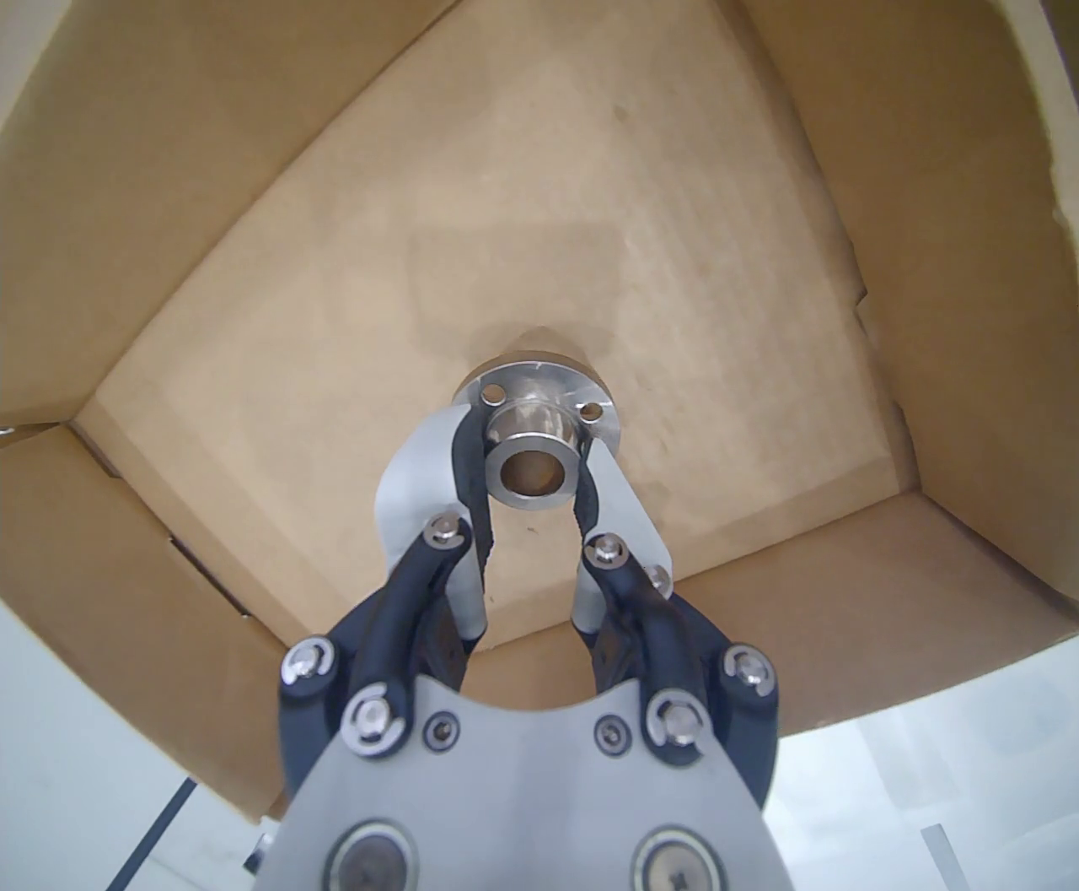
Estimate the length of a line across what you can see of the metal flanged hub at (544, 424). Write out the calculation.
True span ≈ 4.2 cm
Endpoints: (486, 447), (611, 398)
Span in pixels = √((611 − 486)² + (447 − 398)²) = 134 px
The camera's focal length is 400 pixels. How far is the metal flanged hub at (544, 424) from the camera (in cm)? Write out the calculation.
Depth = focal length × true span ÷ span in pixels = 400 × 4.2 ÷ 134 = 12.5 cm
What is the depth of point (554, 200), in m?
0.118
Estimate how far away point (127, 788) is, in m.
0.385
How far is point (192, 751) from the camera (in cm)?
16.5
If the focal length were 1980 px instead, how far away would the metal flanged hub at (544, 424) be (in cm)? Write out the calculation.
Depth = focal length × true span ÷ span in pixels = 1980 × 4.2 ÷ 134 = 62.1 cm
